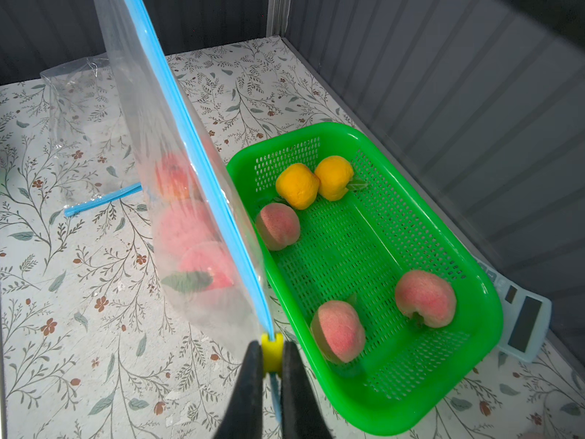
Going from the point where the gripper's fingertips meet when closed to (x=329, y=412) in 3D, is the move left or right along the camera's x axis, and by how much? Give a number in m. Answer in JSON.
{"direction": "right", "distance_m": 0.053}

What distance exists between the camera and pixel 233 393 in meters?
0.07

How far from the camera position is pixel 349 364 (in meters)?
0.35

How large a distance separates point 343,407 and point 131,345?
0.906 feet

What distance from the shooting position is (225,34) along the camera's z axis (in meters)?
0.70

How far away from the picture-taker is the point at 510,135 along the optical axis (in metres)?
0.41

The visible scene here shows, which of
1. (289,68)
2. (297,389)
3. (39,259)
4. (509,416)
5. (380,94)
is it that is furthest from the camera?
(289,68)

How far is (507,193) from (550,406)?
0.29m

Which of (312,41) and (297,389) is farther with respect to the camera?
(312,41)

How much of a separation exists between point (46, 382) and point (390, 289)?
1.605 feet

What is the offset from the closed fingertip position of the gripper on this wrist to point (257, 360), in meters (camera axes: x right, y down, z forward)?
(-0.005, -0.006, -0.014)

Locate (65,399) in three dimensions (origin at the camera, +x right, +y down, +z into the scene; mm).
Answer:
(-276, 204, 281)

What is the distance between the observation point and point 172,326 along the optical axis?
0.34 m

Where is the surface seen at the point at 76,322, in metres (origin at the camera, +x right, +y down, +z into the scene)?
(-0.297, 0.132, 0.317)

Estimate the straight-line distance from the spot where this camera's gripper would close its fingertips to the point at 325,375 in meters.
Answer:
0.20

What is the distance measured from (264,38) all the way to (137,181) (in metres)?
0.55

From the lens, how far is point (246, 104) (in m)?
0.57

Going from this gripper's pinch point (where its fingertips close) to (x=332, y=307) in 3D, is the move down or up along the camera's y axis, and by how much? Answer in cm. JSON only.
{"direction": "down", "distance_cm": 5.8}

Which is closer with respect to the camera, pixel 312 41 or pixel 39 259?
pixel 39 259

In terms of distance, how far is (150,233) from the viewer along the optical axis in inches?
15.39

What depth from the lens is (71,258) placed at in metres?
0.35

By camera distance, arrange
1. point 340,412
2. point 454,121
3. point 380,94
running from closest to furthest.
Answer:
point 340,412 < point 454,121 < point 380,94

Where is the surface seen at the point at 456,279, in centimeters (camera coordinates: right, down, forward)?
(23.2, 7.9, 37.0)

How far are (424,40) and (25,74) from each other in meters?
0.86

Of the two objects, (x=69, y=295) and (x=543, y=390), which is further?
(x=543, y=390)

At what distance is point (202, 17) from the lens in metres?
0.64

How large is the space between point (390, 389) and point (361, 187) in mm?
272
